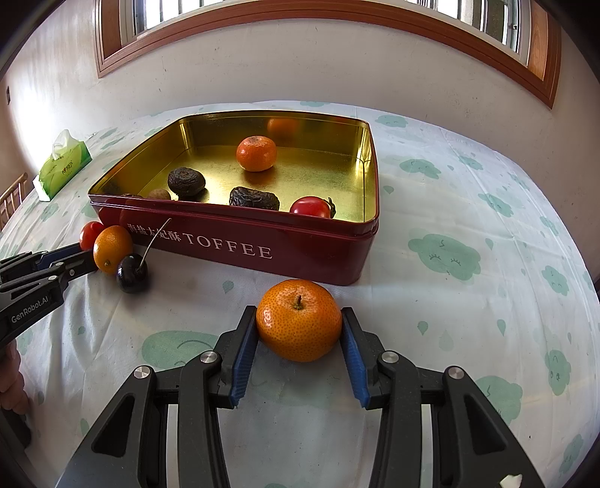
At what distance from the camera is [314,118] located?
0.223 meters

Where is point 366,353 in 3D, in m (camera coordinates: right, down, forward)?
(0.025, 0.036, 0.077)

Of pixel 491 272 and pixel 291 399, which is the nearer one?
pixel 291 399

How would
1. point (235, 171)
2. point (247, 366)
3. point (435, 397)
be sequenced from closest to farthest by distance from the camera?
point (435, 397) < point (247, 366) < point (235, 171)

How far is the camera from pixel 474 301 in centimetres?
13.2

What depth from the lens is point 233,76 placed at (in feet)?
1.538

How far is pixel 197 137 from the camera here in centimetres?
26.3

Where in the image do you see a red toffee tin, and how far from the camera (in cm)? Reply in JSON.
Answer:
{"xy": [263, 248], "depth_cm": 13.1}

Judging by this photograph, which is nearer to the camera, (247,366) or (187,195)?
(247,366)

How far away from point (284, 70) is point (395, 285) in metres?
0.581

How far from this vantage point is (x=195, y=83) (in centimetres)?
48.8

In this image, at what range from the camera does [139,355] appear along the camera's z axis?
0.106 m

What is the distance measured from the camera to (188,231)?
0.435 feet

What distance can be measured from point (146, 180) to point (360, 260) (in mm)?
243

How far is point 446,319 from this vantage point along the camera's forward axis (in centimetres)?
12.5

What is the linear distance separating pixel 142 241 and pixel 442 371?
230 millimetres

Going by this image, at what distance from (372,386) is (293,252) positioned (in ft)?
0.271

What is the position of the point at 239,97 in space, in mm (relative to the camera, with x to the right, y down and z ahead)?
(-166, -434, 516)
